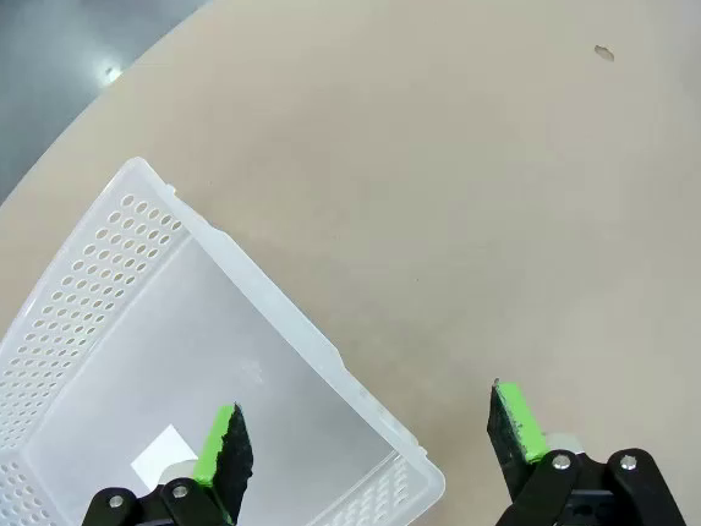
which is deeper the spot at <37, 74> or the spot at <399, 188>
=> The spot at <37, 74>.
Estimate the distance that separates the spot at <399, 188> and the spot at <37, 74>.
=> Roughly 1899 millimetres.
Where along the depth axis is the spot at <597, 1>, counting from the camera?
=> Roughly 248 millimetres.
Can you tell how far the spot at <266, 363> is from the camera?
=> Roughly 246 millimetres.
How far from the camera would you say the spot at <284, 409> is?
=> Roughly 241 millimetres.
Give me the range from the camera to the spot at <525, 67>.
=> Roughly 249 millimetres.
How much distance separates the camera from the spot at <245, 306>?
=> Roughly 253 millimetres.
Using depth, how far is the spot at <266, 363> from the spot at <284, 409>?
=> Roughly 28 millimetres.
